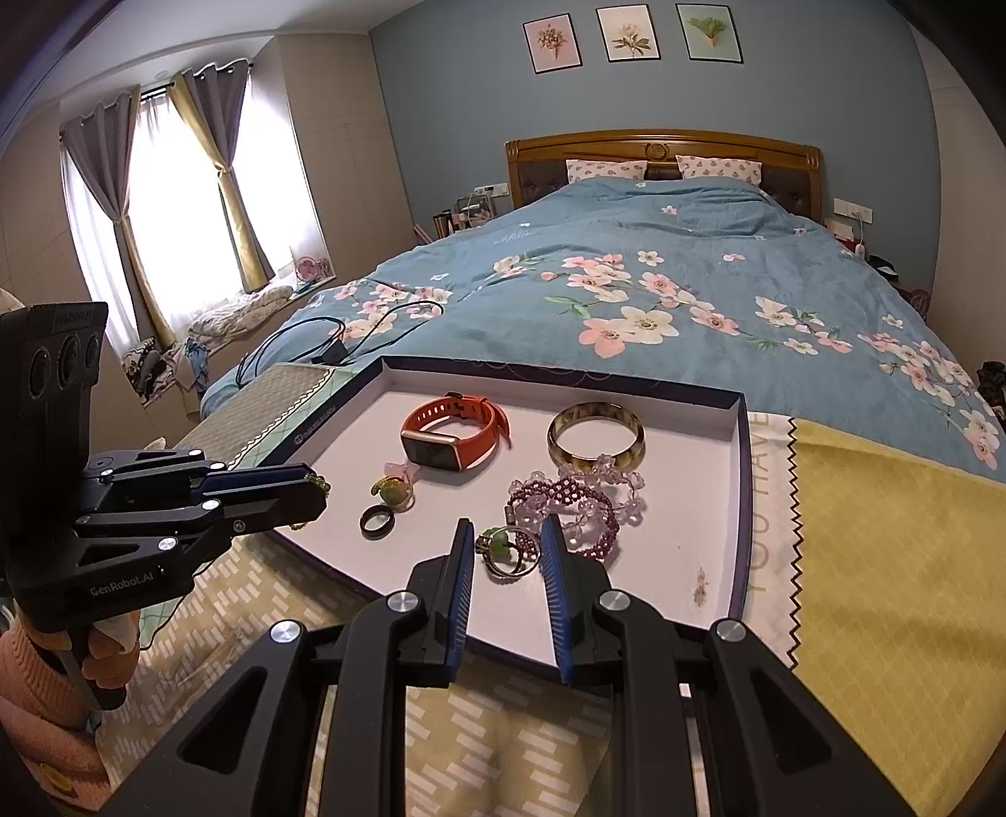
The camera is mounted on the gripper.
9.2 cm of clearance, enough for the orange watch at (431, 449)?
Yes.
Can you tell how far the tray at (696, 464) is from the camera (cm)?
About 21.8 cm.
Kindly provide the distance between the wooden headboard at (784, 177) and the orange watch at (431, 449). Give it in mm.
About 2166 mm.
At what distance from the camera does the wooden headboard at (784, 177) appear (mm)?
About 1211 mm.
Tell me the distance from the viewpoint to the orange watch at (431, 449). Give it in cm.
About 24.2 cm.
